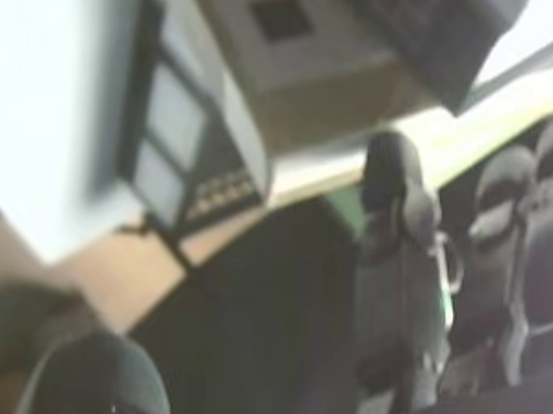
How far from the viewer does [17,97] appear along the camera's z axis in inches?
19.56

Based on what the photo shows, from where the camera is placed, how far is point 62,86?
513 mm

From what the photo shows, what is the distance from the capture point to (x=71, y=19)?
47.1 centimetres

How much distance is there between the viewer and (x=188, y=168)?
535 mm

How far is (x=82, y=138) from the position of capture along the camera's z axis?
1.884ft

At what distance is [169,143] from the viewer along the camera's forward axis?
21.50 inches

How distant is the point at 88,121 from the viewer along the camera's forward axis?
1.834 ft
